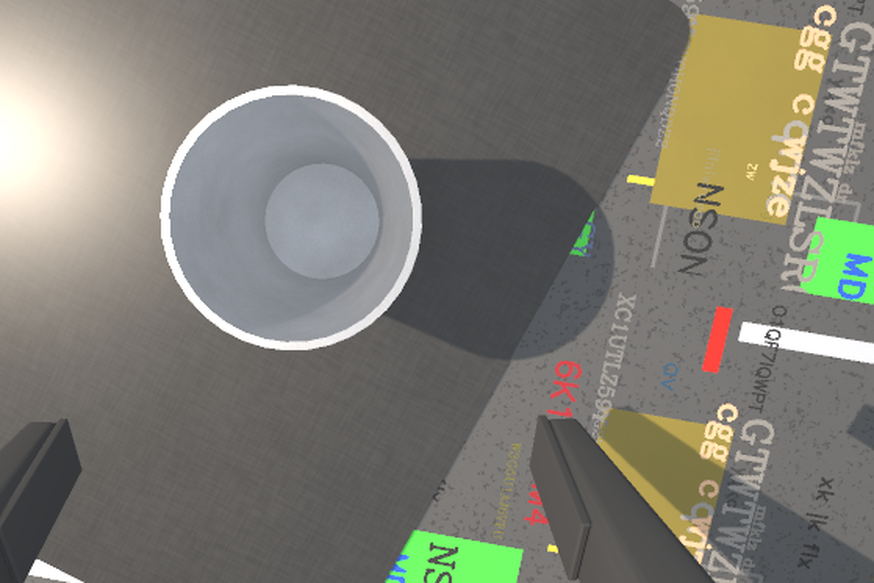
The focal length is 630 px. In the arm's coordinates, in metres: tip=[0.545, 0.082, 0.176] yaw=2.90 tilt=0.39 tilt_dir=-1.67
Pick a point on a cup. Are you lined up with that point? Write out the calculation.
Cup: pixel (291, 218)
Going straight down, the gripper lands at: (354, 316)
Gap right in the picture ≈ -0.031 m
Gap up in the picture ≈ 0.050 m
Picture right, in the arm's axes = (cos(yaw), sin(yaw)) = (cos(2.90), sin(2.90)) = (-0.971, 0.239)
Picture up, in the arm's axes = (-sin(yaw), cos(yaw)) = (-0.239, -0.971)
Move = gap right × picture right + gap up × picture up = -0.031 × (-0.971, 0.239) + 0.050 × (-0.239, -0.971) = (0.018, -0.056) m
Target = tip + move = (0.545, 0.082) + (0.018, -0.056) = (0.563, 0.026) m
Distance to move = √(0.018² + (-0.056)²) = 0.059 m
Lined up (within 0.02 m)? 0.059 ≥ 0.02, so no
